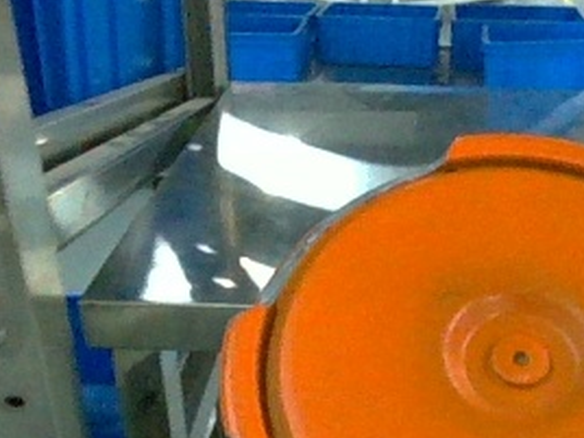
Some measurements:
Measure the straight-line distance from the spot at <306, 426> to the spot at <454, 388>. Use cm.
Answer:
roughly 1.1 centimeters
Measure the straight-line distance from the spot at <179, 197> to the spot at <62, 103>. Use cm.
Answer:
roughly 17.4 centimeters
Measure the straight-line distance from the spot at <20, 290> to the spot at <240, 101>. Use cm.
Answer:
roughly 59.9 centimeters
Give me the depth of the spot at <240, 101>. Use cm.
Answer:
roughly 108.3 centimeters
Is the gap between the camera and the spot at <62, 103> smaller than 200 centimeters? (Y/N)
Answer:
Y
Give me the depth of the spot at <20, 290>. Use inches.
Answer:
roughly 20.5 inches
